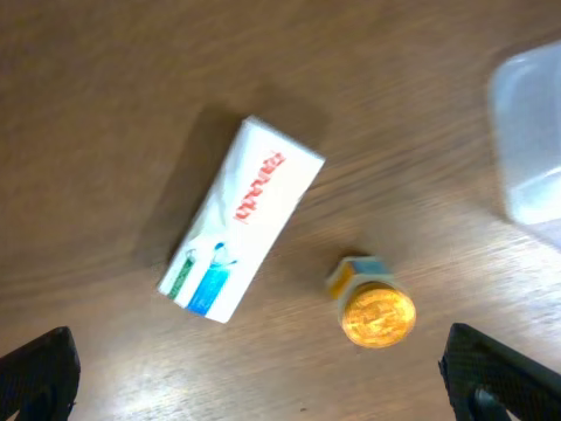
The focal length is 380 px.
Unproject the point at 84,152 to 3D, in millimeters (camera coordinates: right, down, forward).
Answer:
(-128, -38, 243)

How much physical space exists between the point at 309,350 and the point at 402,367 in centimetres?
7.4

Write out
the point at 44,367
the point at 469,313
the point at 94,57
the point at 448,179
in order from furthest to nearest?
the point at 469,313, the point at 448,179, the point at 94,57, the point at 44,367

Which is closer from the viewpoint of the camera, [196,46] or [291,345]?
[196,46]

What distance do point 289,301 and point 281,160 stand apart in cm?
10.9

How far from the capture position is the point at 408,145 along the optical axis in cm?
24.8

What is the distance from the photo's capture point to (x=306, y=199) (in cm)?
25.6

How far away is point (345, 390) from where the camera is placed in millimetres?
297

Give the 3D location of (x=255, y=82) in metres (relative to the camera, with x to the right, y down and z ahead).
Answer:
(-0.016, -0.079, 0.235)

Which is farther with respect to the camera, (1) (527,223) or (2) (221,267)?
(1) (527,223)

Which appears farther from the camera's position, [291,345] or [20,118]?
[291,345]

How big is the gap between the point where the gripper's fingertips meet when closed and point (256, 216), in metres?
0.14

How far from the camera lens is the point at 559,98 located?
0.800 feet

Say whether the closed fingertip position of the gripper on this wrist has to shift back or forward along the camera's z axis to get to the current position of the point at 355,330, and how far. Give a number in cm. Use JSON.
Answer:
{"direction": "forward", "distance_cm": 12.9}

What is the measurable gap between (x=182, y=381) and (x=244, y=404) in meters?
0.05

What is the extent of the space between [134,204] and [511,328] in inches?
11.33

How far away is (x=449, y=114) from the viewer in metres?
0.24

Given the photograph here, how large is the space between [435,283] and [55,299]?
0.28 metres

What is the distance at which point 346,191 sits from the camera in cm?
25.5

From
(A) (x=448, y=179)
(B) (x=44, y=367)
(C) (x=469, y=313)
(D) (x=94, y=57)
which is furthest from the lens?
(C) (x=469, y=313)

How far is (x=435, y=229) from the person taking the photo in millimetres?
264

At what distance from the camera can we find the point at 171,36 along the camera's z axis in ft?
0.74

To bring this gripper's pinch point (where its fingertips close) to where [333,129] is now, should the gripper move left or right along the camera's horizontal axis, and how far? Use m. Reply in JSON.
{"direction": "right", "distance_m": 0.038}

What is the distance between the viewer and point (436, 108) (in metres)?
0.24

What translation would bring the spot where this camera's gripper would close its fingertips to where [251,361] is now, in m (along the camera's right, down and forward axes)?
(-0.017, 0.081, 0.193)

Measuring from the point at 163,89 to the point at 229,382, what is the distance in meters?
0.22

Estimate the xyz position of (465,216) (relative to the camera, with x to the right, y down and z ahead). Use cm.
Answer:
(12.6, 0.4, 26.3)
